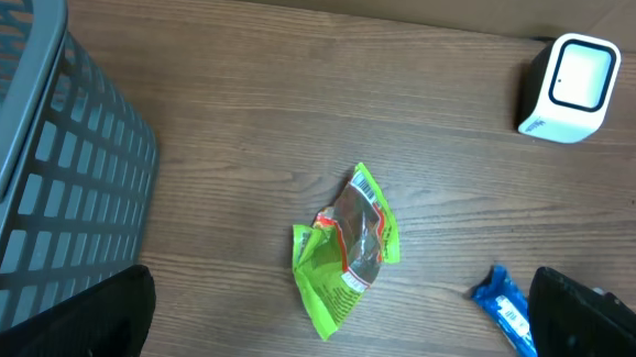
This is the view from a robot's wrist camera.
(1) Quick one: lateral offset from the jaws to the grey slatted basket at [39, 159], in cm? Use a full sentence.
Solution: To be in line with the grey slatted basket at [39, 159], the fingertips should slide 20.4 centimetres left.
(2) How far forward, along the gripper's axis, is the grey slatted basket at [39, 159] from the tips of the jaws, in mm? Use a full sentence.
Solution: Projected onto the approach axis, the distance from the fingertips to the grey slatted basket at [39, 159] comes to 146 millimetres.
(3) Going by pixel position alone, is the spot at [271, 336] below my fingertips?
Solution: Yes.
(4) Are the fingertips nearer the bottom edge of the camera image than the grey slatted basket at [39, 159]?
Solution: Yes.
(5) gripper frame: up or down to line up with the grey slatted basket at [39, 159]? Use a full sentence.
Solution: For pointing at the grey slatted basket at [39, 159], the required vertical shift in the gripper frame is down.
